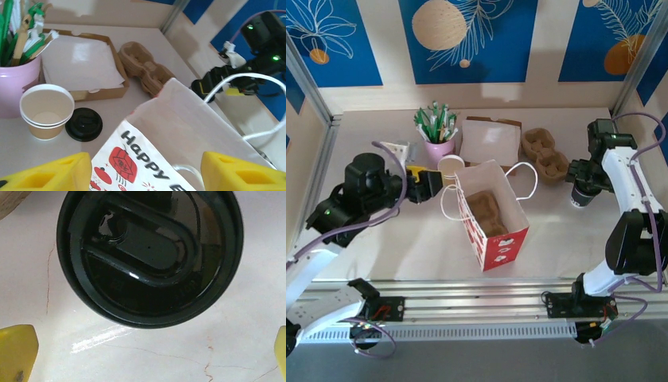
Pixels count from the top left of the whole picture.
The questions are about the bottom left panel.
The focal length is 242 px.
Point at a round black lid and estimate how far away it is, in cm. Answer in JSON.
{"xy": [149, 235], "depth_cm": 10.0}
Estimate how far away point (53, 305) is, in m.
0.234
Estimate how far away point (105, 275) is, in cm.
10.5
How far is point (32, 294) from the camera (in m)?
0.230
